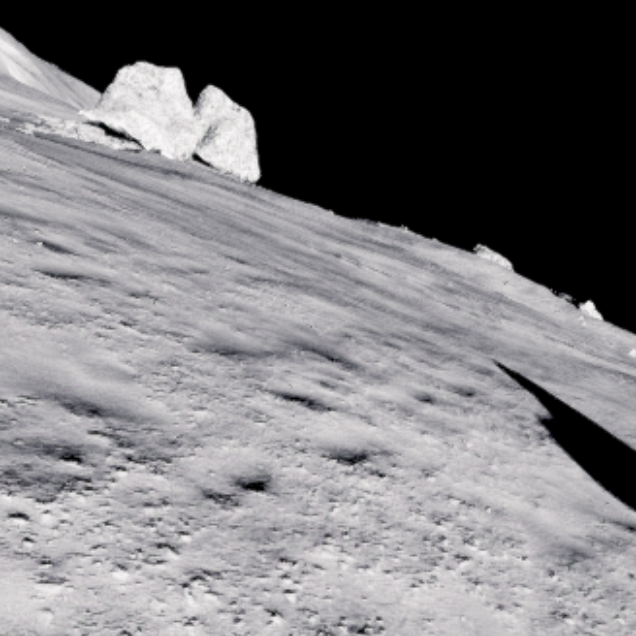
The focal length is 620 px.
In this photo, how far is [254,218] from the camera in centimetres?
1926

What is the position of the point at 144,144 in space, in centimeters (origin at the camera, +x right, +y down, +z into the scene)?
(-1112, -1078, 4166)

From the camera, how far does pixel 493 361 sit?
13.4m

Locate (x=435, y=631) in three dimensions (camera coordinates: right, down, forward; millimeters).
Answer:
(756, 2015, 3743)

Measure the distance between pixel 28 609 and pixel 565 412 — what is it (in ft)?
33.6

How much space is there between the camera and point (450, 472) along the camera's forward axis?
6307 millimetres

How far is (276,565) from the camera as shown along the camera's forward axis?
12.4 feet

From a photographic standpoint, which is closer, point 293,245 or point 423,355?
point 423,355

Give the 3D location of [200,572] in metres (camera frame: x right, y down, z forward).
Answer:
(-0.69, 1.50, 3.46)

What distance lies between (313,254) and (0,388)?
1269cm

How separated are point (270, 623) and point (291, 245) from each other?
14.1 m

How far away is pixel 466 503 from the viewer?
5.74 meters

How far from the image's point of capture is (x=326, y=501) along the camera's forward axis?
4.77 m

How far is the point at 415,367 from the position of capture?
31.9 ft

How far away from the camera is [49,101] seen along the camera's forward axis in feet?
186

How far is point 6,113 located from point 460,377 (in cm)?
3771

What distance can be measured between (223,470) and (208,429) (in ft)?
1.99

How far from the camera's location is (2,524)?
10.7 ft

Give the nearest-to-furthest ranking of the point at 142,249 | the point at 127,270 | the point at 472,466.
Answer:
the point at 472,466, the point at 127,270, the point at 142,249

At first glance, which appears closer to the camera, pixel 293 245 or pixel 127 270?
pixel 127 270

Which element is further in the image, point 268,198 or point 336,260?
point 268,198

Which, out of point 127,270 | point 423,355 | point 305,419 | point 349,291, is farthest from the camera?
point 349,291

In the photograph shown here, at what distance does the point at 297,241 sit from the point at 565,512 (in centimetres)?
1283
